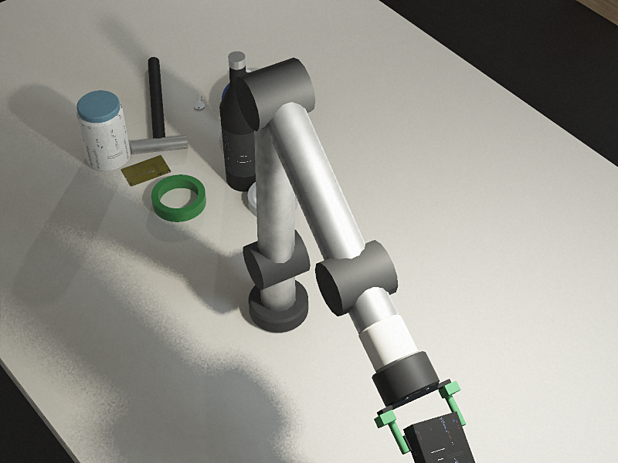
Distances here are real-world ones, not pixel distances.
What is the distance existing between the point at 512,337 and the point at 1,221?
0.967 metres

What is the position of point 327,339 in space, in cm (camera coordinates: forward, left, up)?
(188.2, -3.2, -18.4)

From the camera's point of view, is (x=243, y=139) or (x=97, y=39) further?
(x=97, y=39)

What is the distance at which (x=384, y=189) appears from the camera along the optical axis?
6.949 ft

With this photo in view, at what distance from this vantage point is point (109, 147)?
2109 millimetres

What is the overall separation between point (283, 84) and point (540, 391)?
27.42 inches

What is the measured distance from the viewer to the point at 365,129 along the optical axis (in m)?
2.232

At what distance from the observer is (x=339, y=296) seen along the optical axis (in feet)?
4.776

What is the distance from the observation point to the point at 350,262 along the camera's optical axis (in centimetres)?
146.8

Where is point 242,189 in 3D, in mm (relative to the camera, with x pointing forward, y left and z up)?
(2112, 127, 81)

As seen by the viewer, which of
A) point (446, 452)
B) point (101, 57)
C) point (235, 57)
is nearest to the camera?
point (446, 452)

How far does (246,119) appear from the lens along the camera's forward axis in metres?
1.542

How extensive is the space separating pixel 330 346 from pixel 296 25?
88.7 cm

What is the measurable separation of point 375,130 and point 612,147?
1335 millimetres

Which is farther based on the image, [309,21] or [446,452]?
[309,21]

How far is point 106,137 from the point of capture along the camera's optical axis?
208.8 centimetres

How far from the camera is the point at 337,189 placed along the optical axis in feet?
4.904

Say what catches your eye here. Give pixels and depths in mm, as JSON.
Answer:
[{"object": "bottle", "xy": [236, 132], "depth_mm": 2002}, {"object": "hammer", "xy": [157, 118], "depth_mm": 2222}]
